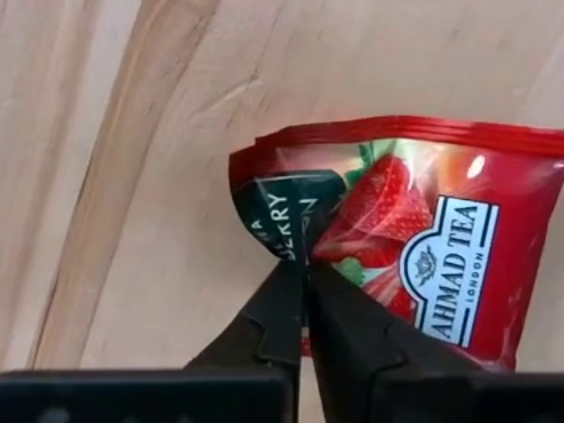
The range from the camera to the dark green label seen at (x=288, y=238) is 3 inches.
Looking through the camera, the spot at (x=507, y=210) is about 3 inches away.
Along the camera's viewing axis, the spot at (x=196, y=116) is 3 inches out.
